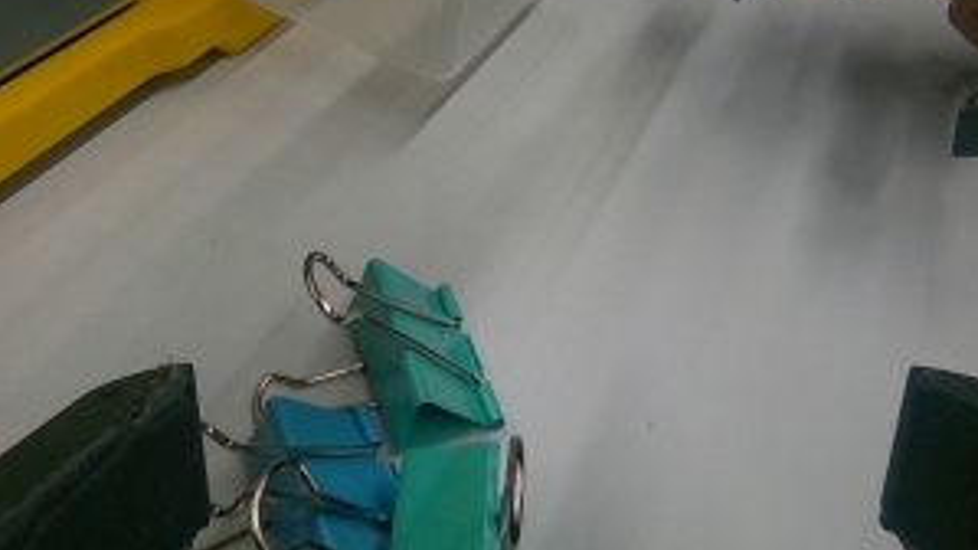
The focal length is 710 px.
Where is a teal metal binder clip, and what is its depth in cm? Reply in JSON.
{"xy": [400, 319], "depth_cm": 16.1}
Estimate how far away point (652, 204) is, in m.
0.229
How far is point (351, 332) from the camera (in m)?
0.181
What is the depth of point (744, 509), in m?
0.167
